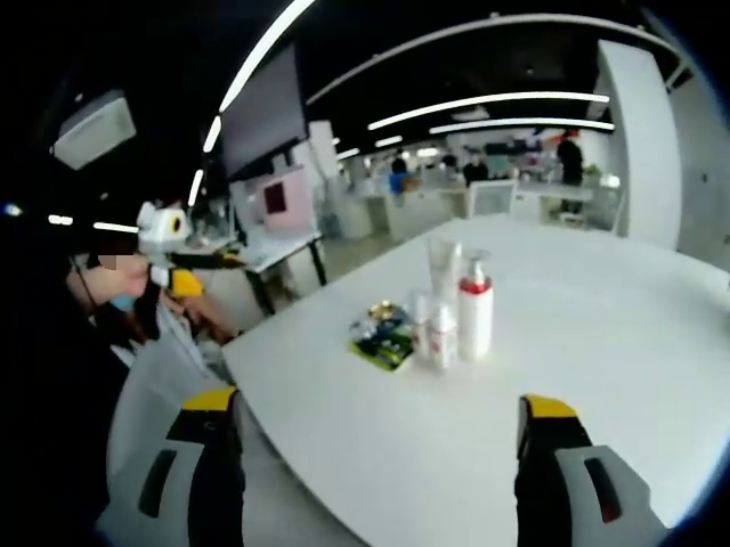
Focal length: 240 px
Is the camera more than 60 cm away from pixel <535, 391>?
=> nope
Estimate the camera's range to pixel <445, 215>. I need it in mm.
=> 2663
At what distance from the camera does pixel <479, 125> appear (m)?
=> 3.504
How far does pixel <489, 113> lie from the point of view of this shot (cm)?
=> 332.4
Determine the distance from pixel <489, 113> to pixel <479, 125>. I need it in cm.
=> 36.3
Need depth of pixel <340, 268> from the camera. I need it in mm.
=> 3024
